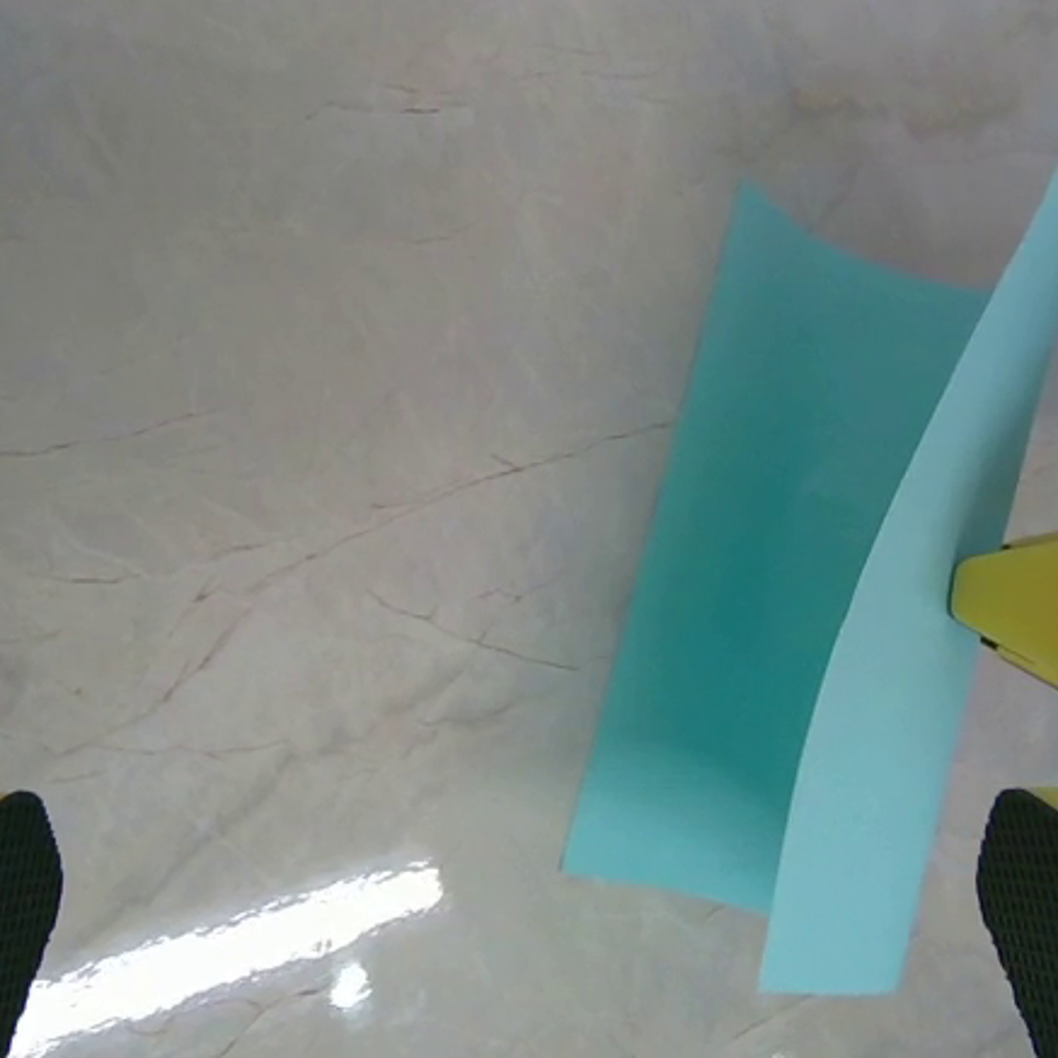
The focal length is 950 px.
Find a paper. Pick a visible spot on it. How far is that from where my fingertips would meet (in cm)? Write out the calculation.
Where the fingertips would meet: pixel (514, 840), depth ~ 9.3 cm
Paper: pixel (775, 737), depth ~ 27.0 cm
Forward = object depth - fingertip depth = 27.0 - 9.3 = 17.7 cm
Right of the fingertips ~ 7.6 cm
Down from the fingertips ~ 3.8 cm
Distance = sqrt(forward**2 + right**2 + down**2) = sqrt(17.7**2 + 7.6**2 + 3.8**2) = 19.6 cm
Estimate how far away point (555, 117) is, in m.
0.224
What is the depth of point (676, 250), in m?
0.249
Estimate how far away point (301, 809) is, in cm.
18.4
